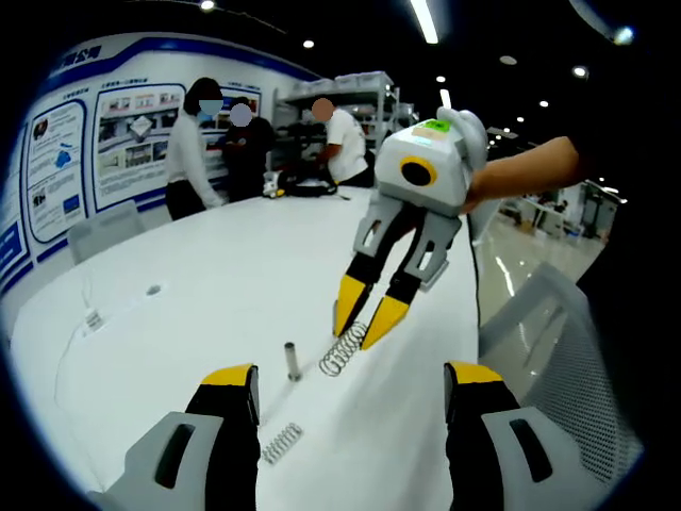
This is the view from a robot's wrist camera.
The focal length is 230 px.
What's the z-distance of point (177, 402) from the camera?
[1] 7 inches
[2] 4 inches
[1] 7 inches

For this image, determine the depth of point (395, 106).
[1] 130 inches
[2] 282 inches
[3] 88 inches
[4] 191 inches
[3] 88 inches

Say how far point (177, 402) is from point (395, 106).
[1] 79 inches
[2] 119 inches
[2] 119 inches

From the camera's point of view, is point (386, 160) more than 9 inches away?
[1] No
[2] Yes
[1] No

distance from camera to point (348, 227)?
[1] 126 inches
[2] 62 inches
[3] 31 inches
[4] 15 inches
[3] 31 inches

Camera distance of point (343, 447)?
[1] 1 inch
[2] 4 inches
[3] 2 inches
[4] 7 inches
[4] 7 inches

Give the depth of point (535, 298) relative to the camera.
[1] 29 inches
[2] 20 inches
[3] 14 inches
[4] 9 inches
[4] 9 inches

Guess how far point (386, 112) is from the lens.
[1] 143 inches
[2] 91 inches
[2] 91 inches

